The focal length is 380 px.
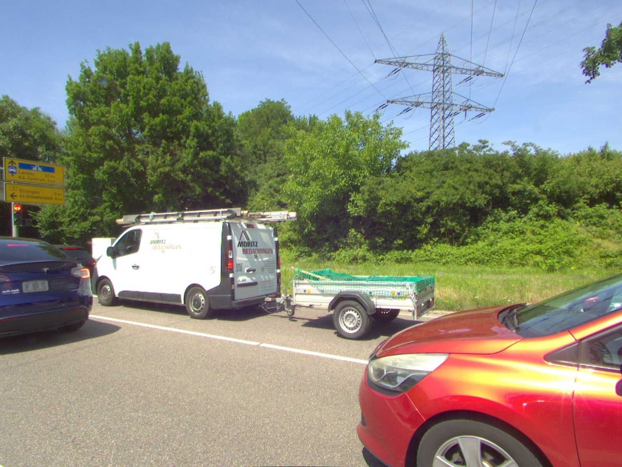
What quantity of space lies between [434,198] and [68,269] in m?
15.2

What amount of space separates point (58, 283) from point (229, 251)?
2.82 metres

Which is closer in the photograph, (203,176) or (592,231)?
(592,231)

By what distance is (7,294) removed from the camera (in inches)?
195

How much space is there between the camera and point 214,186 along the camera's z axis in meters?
25.8

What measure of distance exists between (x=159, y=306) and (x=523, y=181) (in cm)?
1733

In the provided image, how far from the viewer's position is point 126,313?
8.03 m

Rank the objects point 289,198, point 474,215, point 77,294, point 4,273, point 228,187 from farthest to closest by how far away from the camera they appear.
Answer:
point 228,187, point 289,198, point 474,215, point 77,294, point 4,273

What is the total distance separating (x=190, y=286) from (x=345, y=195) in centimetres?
1342

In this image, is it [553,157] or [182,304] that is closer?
[182,304]

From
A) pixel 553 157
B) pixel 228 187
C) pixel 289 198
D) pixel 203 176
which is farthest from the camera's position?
pixel 228 187

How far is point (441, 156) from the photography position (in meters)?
19.8

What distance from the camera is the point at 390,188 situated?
724 inches

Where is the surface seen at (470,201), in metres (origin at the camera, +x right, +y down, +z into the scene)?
(7.00, -1.35, 17.12)

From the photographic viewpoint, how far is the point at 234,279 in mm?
7260

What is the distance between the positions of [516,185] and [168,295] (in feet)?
54.0

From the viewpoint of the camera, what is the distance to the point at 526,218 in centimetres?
1839

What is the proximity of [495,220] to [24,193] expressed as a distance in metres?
25.2

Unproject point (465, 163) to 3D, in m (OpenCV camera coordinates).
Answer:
(7.24, -3.17, 18.38)

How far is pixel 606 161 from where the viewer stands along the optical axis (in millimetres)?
20028

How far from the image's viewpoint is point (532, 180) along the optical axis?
18269mm

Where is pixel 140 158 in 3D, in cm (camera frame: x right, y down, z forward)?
(-1205, -505, 2652)

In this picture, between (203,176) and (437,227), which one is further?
(203,176)
